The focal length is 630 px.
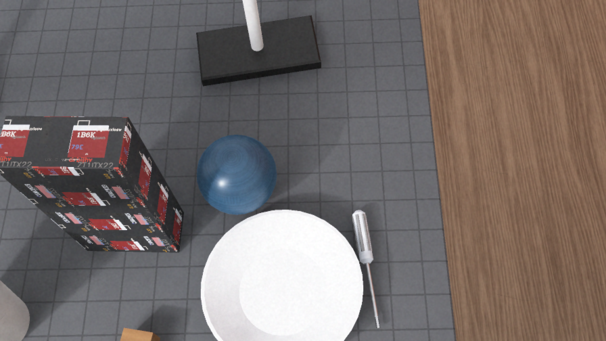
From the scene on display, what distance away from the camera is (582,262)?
1.40 metres

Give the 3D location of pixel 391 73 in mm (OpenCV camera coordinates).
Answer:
(92, -101, 657)

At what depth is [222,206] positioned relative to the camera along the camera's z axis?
55.3cm

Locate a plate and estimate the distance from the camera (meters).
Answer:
[282,281], 0.564 meters

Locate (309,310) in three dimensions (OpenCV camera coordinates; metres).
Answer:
(0.006, 0.123, 0.552)

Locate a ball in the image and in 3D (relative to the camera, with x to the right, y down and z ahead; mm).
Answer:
(237, 174), at (-56, 4, 538)

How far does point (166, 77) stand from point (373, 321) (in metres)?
0.33

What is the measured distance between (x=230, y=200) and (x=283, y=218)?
5.5 cm

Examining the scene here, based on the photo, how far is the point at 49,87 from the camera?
666 millimetres

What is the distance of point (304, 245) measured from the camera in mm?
574

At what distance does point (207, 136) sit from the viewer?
0.63 meters

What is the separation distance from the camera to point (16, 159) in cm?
42.2

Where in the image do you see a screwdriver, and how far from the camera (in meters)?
(365,252), 0.563 meters

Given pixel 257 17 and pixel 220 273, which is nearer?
pixel 220 273

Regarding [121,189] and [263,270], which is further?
[263,270]

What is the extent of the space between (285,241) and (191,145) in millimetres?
141

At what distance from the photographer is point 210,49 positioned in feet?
2.17

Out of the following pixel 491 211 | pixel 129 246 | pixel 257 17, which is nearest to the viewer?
pixel 129 246

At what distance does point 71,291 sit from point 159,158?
0.490ft

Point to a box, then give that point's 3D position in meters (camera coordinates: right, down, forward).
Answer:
(92, 181), at (-0.146, 0.008, 0.437)

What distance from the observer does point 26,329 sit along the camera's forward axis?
0.56m
